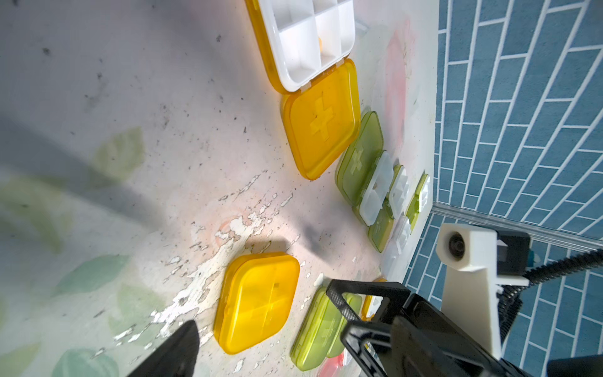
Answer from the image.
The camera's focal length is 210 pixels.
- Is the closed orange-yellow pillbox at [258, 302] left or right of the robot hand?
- Left
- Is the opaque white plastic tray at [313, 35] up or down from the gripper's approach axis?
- Up
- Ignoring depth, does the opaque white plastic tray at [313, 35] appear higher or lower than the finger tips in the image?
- Higher
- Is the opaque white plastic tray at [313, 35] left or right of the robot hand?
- Right
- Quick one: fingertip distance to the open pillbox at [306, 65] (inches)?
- 6.0 in
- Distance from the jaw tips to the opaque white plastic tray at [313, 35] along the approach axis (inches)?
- 4.3 in
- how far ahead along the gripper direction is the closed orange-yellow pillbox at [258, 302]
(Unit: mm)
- 54 mm
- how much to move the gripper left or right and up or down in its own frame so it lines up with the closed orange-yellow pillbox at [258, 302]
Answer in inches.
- Left 1.2 in; down 2.1 in
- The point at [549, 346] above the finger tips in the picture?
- No
